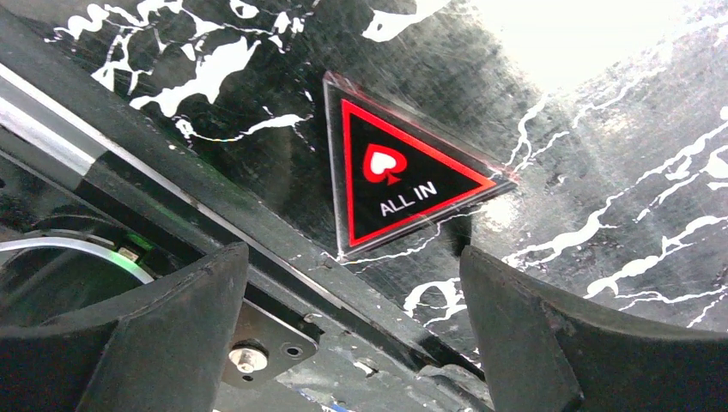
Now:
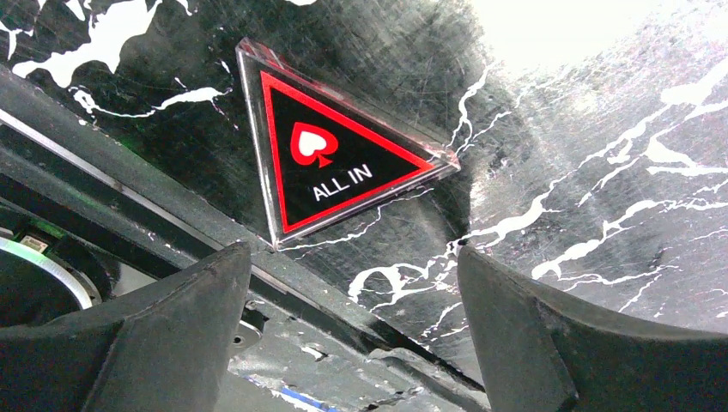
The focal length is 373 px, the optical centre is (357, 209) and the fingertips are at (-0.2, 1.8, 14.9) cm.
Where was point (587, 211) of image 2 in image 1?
[645, 227]
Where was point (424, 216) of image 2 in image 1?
[481, 232]
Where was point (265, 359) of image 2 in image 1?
[318, 373]
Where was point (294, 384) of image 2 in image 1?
[343, 401]
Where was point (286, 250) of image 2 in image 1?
[348, 263]
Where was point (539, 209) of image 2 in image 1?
[596, 224]
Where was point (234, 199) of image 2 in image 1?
[305, 215]
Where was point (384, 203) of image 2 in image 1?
[444, 219]
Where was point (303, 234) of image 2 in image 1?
[366, 248]
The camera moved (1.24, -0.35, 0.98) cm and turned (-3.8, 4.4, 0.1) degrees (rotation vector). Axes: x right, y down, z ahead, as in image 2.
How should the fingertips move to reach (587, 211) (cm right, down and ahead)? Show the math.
In image 1: (645, 227)
Lens distortion: small, but there's too little parallax to triangulate reliably
Depth by eye ≈ 13.7 cm
Right of the camera ≈ 8.6 cm
Down from the camera ≈ 0.1 cm
From the fingertips = (right, down, depth) - fingertips = (8.6, 0.1, 13.7) - (-0.2, 1.8, 14.9) = (8.8, -1.7, -1.2) cm
Between the fingers? no
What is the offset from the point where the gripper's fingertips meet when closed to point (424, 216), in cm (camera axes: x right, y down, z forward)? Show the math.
In image 1: (481, 232)
Lens distortion: small
Corrected for the turn = (481, 232) rotated by (3.8, -4.4, -0.1) degrees = (450, 207)
Disparity in x = 450 - 424 = 26 px
Pixels from centre = 450 - 357 = 93 px
Depth = (focal length * move right - pixels from centre * move ahead) / disparity = (373 * 1.24 - 93 * 0.98) / 26 = (462.52 - 91.14) / 26 = 371.38 / 26 = 14.3 cm
Right of the camera = (x - centre x) * depth / focal length = (424 - 357) * 14.3 / 373 = 2.6 cm
Down from the camera = (y - centre y) * depth / focal length = (216 - 209) * 14.3 / 373 = 0.3 cm
From the fingertips = (right, down, depth) - fingertips = (2.6, 0.3, 14.3) - (-0.2, 1.8, 14.9) = (2.8, -1.5, -0.6) cm
Between the fingers? maybe
